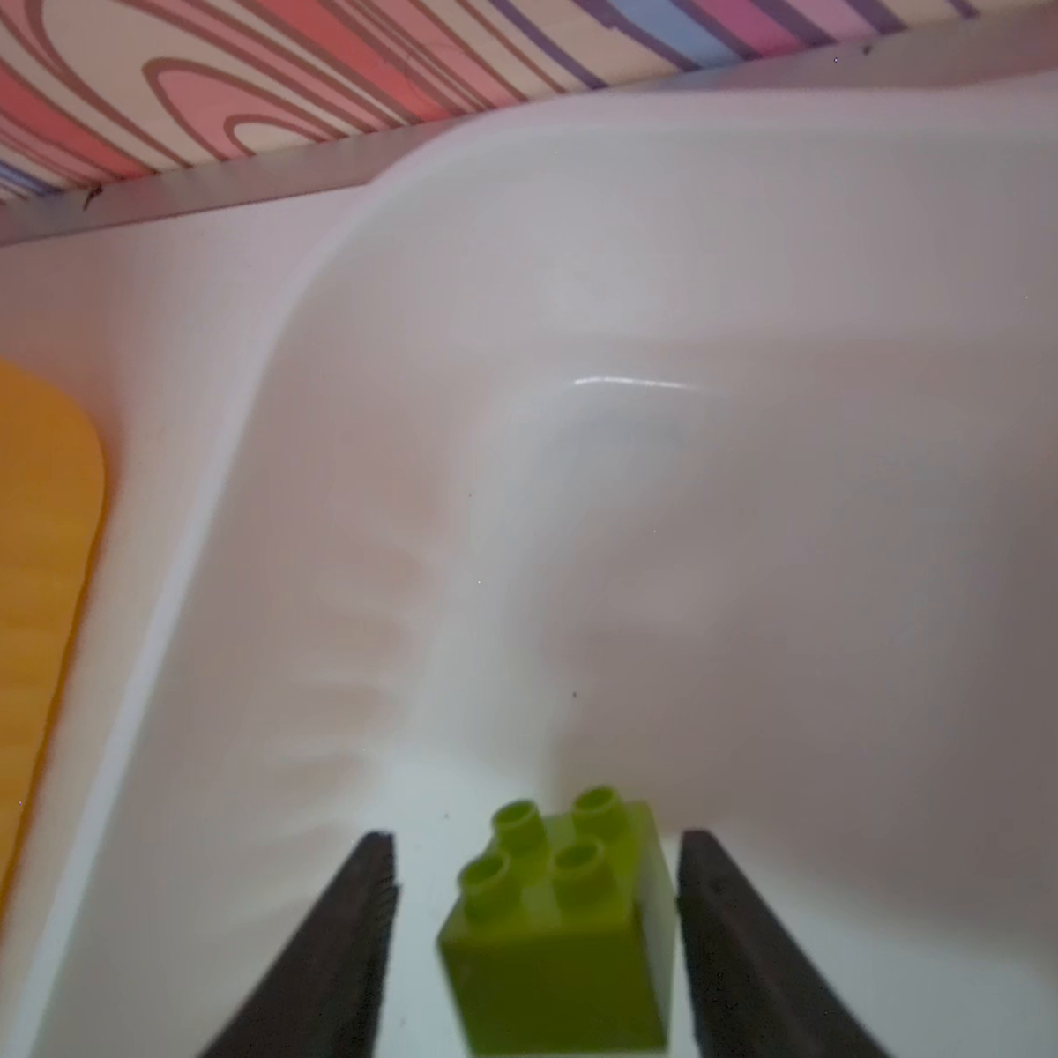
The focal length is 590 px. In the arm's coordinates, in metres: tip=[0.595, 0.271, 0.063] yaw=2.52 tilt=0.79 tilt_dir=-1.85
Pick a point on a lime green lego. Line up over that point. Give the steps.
Lime green lego: at (558, 931)
Going straight down, the gripper lands at: (521, 865)
Error right in the picture ≈ 0.008 m
Error up in the picture ≈ -0.006 m
Picture right, in the arm's axes = (cos(yaw), sin(yaw)) = (cos(2.52), sin(2.52)) = (-0.813, 0.582)
Picture up, in the arm's axes = (-sin(yaw), cos(yaw)) = (-0.582, -0.813)
Move = error right · picture right + error up · picture up = 0.008 · (-0.813, 0.582) + (-0.006) · (-0.582, -0.813) = (-0.003, 0.010) m
Target = tip + move = (0.595, 0.271) + (-0.003, 0.010) = (0.592, 0.281) m
Length of the move = √((-0.003)² + 0.010²) = 0.010 m
Lined up before moving (within 0.02 m)? 0.010 < 0.02, so yes
